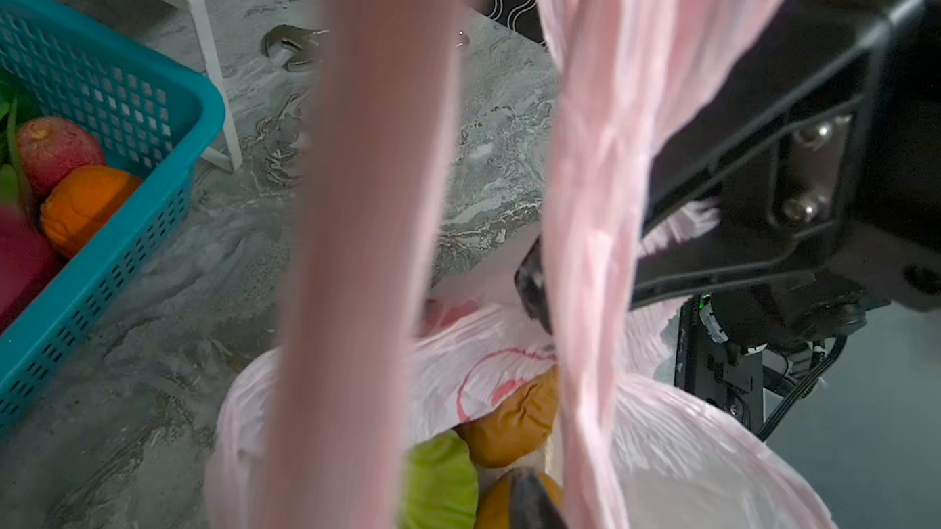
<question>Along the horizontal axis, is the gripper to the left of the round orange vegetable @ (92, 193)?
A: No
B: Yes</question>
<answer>A: No</answer>
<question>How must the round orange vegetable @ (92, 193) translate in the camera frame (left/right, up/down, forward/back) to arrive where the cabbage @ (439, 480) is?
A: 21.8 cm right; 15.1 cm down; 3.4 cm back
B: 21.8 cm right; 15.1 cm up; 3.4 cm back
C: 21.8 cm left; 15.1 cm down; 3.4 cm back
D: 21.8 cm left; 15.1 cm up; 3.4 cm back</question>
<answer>A: 21.8 cm right; 15.1 cm down; 3.4 cm back</answer>
